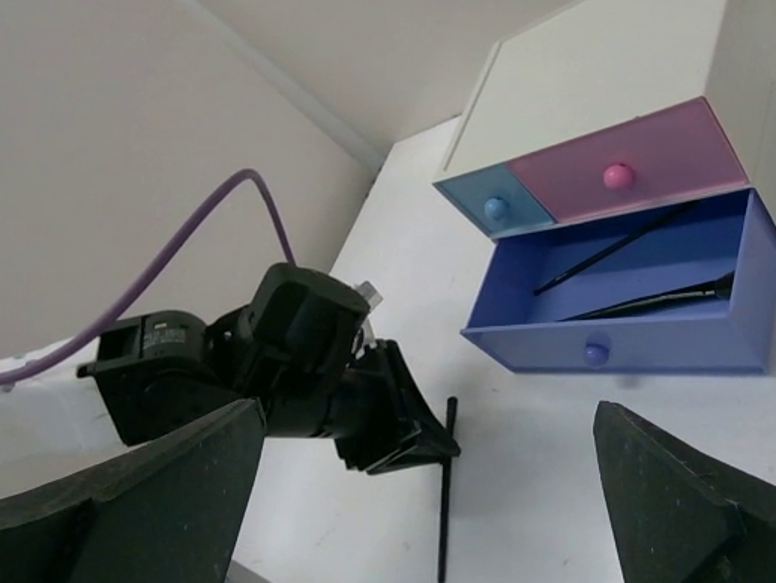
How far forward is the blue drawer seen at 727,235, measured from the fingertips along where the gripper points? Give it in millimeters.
277 mm
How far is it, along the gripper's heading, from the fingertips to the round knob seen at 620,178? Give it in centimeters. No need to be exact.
26 cm
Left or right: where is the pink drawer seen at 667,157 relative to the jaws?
right
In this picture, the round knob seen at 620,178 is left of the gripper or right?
right
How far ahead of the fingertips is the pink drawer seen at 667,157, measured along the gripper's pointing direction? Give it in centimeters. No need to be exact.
25 cm
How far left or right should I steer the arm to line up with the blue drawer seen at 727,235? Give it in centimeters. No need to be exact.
right by 22 cm
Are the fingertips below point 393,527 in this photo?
no
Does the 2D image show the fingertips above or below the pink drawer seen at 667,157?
below
